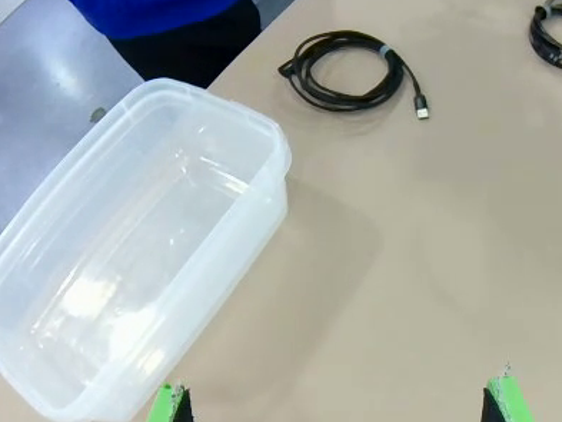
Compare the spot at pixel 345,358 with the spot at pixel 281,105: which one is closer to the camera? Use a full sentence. When the spot at pixel 345,358 and the spot at pixel 281,105 are compared by distance to the camera, the closer is the spot at pixel 345,358.
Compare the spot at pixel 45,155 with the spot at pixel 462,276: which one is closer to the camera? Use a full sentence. When the spot at pixel 45,155 and the spot at pixel 462,276 are compared by distance to the camera, the closer is the spot at pixel 462,276.
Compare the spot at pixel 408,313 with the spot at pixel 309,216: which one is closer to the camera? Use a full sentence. When the spot at pixel 408,313 and the spot at pixel 309,216 are compared by distance to the camera, the closer is the spot at pixel 408,313.
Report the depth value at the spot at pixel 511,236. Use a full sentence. In this image, the depth of the spot at pixel 511,236 is roughly 491 millimetres.
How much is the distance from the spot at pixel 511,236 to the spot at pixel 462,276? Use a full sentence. Measured in 3D, the distance from the spot at pixel 511,236 to the spot at pixel 462,276 is 70 millimetres.
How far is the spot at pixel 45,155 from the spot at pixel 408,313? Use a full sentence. The straight-line distance between the spot at pixel 45,155 and the spot at pixel 408,313 is 1990 millimetres.
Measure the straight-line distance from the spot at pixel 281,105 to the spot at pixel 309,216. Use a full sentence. Measured point to point, the spot at pixel 281,105 and the spot at pixel 309,216 are 174 millimetres apart.
